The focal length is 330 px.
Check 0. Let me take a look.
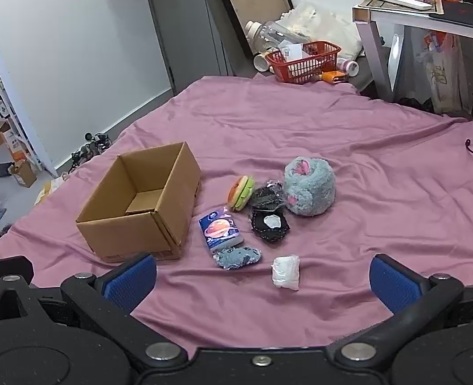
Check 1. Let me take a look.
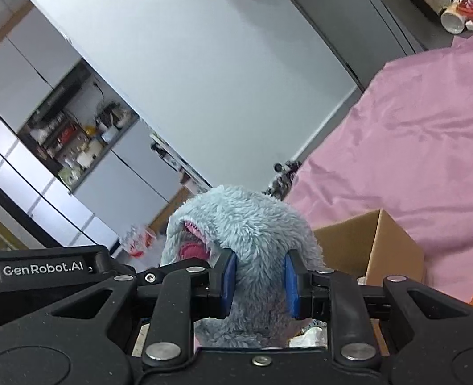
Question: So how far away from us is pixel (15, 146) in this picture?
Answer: 103.2 inches

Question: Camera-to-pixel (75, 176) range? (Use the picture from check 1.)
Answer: 98.7 inches

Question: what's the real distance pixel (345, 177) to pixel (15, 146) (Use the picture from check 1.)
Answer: 123.1 inches

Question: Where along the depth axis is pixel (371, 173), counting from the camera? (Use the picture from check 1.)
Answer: 18.3 inches

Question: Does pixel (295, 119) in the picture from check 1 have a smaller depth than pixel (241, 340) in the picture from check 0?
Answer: No

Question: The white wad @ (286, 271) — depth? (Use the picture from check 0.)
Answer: 16.0 inches

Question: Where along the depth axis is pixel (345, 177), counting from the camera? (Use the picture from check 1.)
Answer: 20.2 inches

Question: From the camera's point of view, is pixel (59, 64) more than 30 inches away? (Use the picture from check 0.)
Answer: Yes

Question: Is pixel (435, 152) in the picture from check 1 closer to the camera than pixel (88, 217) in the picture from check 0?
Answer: Yes

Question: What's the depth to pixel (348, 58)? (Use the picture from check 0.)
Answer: 38.7 inches

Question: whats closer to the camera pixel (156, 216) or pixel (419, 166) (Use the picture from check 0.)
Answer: Pixel (156, 216)

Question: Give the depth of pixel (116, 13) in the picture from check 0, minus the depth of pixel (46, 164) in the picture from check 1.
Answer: -45.3 inches

